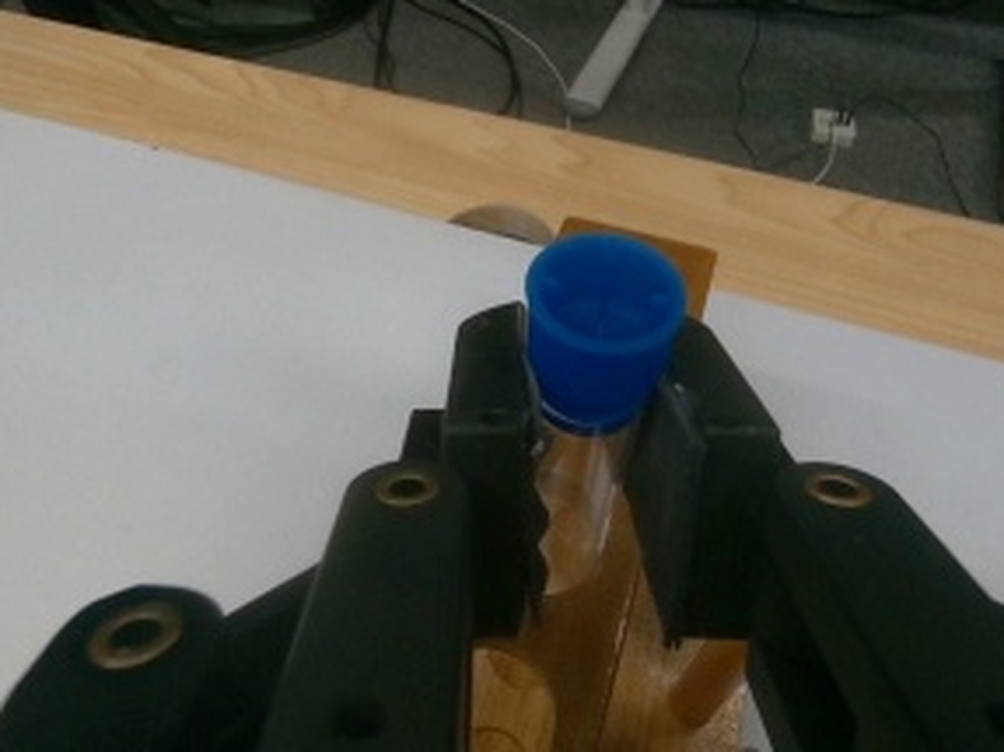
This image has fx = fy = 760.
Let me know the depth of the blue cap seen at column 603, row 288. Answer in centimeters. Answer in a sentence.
The blue cap seen at column 603, row 288 is at a depth of 8.3 centimeters.
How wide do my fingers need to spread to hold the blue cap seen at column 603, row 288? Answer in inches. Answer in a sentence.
For the blue cap seen at column 603, row 288, the width is 0.6 inches.
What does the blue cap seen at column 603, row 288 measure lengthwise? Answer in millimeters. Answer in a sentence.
Measured end to end, the blue cap seen at column 603, row 288 is approximately 22 millimeters.
